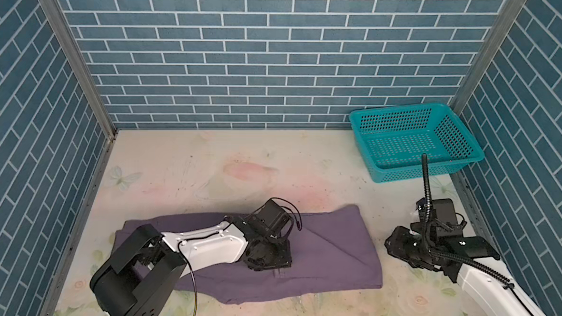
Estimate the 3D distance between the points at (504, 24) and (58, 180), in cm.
128.6
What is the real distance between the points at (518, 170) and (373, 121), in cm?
42.9
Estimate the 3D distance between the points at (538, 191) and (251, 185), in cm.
74.7
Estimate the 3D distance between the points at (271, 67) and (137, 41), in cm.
39.5
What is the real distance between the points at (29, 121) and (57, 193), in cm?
22.1
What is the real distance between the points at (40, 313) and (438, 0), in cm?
130.5
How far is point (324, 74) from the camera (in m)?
1.094
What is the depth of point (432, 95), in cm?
116.2
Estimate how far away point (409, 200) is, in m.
1.062
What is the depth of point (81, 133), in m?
1.103
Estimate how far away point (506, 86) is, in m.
0.959
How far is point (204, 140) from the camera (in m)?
1.213
